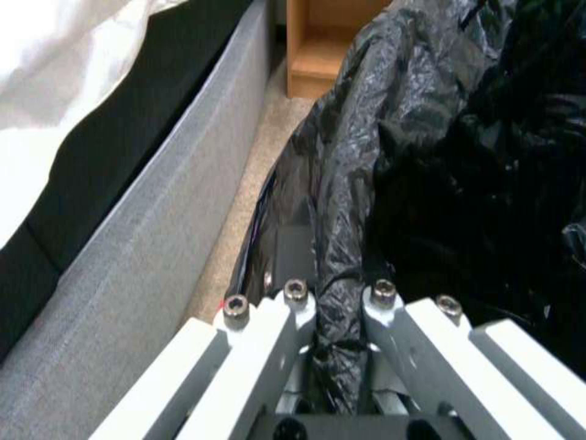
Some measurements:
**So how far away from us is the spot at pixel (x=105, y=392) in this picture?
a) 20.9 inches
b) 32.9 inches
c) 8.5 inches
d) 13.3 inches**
d)

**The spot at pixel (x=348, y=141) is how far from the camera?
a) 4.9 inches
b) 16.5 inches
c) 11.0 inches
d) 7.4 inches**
a)

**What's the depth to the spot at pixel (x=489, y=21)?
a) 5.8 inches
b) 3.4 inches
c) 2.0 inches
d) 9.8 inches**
a)

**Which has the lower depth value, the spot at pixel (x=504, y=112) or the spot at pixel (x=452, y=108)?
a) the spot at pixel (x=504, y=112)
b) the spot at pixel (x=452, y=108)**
b)

